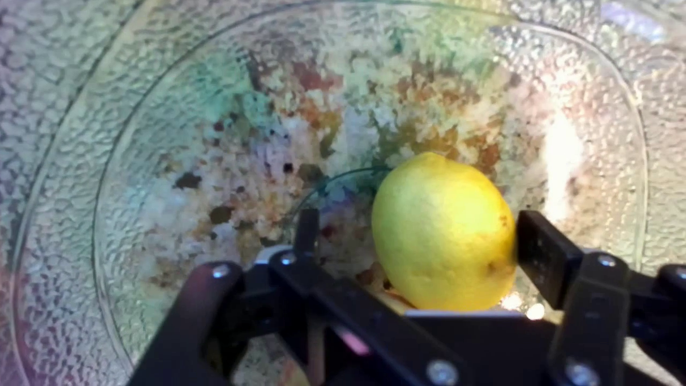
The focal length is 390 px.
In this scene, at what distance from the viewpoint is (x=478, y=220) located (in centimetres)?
14.1

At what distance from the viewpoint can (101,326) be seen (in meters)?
0.21

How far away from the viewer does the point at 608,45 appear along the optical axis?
0.595ft

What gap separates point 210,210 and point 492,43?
0.15 m

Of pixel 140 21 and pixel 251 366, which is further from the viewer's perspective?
pixel 251 366

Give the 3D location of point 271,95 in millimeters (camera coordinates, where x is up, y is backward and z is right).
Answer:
(43, -173, -33)

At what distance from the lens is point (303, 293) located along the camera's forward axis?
0.10 metres

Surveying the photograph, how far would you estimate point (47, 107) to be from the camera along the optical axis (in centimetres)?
16.9

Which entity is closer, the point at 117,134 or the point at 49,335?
the point at 117,134

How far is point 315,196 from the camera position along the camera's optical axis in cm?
19.1

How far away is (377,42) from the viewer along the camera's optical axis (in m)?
0.17

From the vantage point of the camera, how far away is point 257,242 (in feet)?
0.64

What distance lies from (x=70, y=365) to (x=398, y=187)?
0.665 feet

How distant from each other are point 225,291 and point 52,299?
15.5cm

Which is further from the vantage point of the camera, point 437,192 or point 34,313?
point 34,313

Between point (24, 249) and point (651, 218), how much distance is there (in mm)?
321

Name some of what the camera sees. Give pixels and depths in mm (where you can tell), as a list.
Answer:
- glass bowl [58, 160]
- lemon [445, 230]: 140 mm

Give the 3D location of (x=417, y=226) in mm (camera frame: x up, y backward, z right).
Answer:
(-12, -144, 27)
